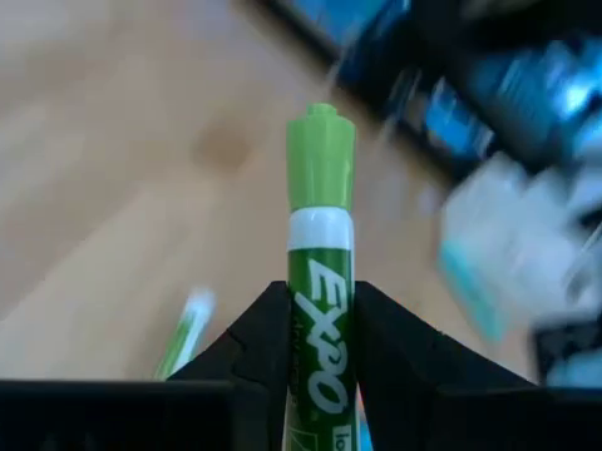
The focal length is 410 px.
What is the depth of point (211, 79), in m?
0.428
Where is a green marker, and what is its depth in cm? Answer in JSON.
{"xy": [322, 420], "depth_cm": 9.3}
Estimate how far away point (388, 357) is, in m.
0.068
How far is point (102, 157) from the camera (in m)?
0.300
